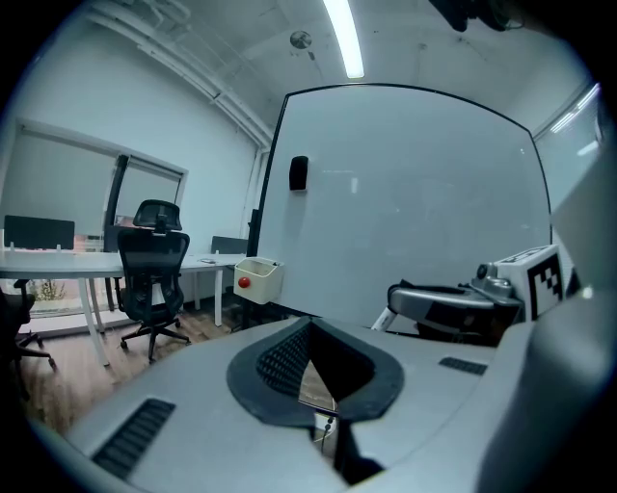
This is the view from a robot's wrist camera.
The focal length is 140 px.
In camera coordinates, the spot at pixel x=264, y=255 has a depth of 48.0 cm.
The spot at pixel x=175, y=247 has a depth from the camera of 85.6 cm.
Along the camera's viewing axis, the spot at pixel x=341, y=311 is 38.8 cm out.
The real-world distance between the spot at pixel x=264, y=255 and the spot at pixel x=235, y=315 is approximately 165.3 cm.
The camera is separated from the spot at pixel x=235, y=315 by 166.3 cm.
